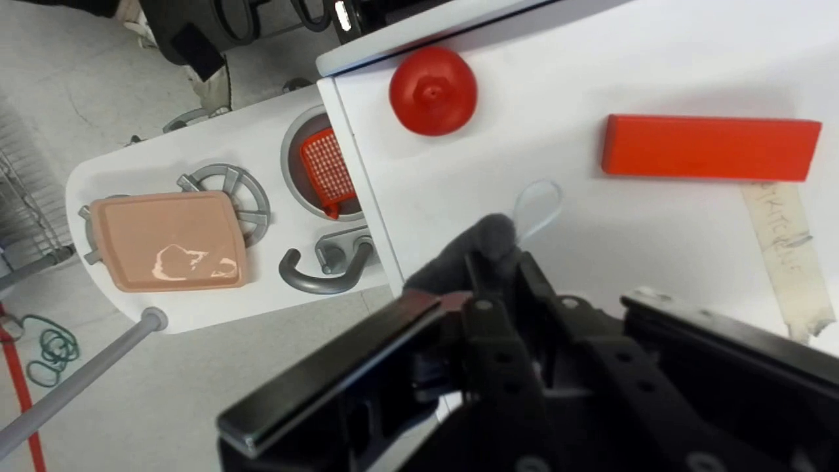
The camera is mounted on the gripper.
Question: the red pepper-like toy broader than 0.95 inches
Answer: yes

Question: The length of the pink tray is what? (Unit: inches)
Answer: 9 inches.

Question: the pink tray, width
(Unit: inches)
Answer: Something like 6 inches.

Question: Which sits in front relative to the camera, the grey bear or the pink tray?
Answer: The grey bear, it seems.

